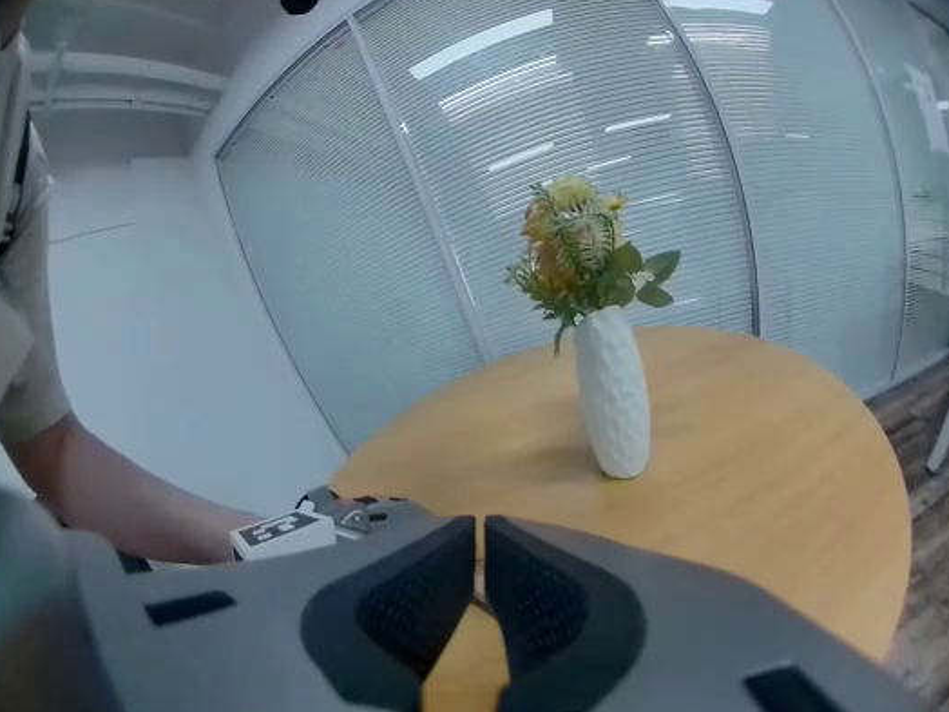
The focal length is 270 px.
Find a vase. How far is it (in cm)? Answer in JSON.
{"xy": [614, 395], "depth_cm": 25.7}
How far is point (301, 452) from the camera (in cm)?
141.2
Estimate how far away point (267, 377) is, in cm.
132.3
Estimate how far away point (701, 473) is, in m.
0.26
